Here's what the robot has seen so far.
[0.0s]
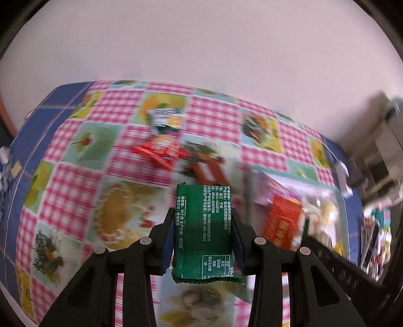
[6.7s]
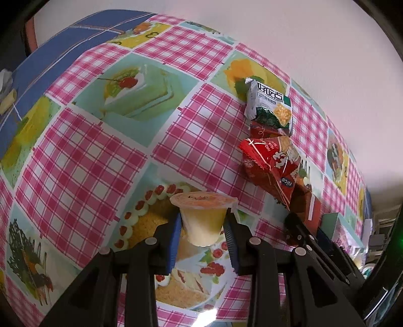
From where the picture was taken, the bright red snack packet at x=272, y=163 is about 0.114 metres away.
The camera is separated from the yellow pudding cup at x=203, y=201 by 0.107 metres.
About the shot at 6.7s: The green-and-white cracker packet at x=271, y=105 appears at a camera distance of 0.162 metres.
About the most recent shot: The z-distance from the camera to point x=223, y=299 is 0.114 metres.
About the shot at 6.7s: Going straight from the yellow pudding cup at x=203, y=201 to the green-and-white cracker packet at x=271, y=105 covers 0.142 metres.
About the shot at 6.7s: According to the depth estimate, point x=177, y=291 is 0.105 metres from the camera.
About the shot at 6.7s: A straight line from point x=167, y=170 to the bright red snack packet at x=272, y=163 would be 0.088 metres long.
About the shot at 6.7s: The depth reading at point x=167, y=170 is 0.132 metres.
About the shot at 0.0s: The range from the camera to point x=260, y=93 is 0.371 metres.
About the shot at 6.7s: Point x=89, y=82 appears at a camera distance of 0.125 metres.
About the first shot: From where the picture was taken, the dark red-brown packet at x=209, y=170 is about 0.245 metres away.
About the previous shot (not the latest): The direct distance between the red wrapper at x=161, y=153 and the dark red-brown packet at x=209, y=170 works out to 0.079 metres.
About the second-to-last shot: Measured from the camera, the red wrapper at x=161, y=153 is 0.221 metres away.
